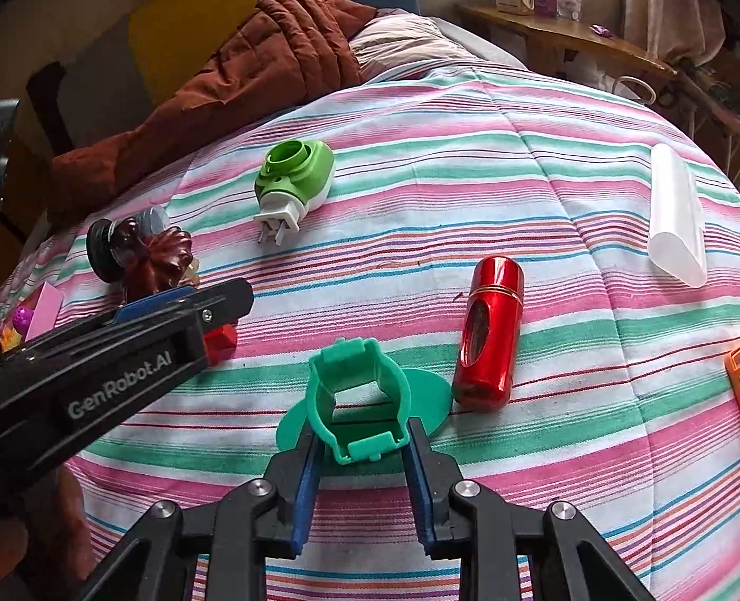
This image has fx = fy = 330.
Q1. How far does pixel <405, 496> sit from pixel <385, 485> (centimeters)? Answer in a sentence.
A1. The estimated distance from pixel <405, 496> to pixel <385, 485> is 1.0 cm.

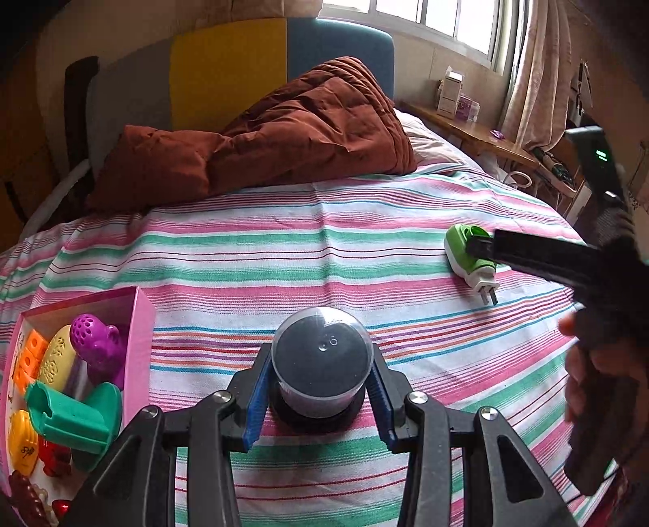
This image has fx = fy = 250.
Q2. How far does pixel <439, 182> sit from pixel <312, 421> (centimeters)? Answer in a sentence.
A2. The estimated distance from pixel <439, 182> to pixel <312, 421> is 35.6 cm.

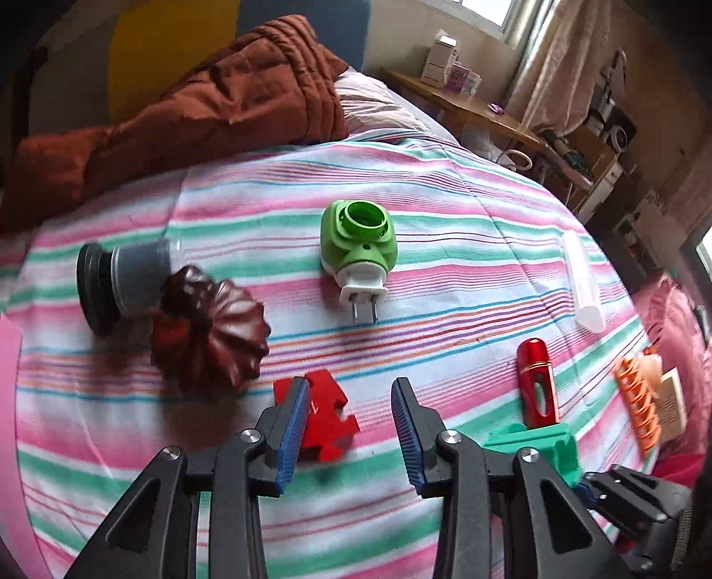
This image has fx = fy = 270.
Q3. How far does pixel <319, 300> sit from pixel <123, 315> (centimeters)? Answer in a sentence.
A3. The estimated distance from pixel <319, 300> to pixel <123, 315> is 12.3 cm.

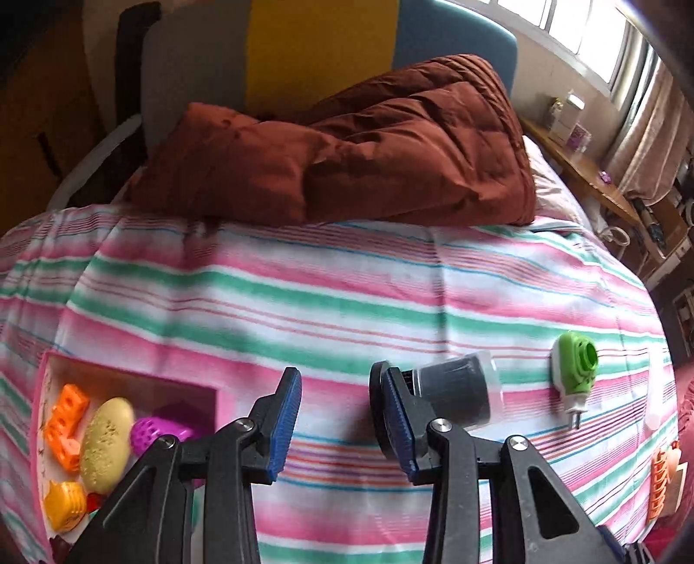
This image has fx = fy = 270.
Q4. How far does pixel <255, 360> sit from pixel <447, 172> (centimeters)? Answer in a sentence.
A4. The estimated distance from pixel <255, 360> to pixel <447, 172> is 23.0 cm.

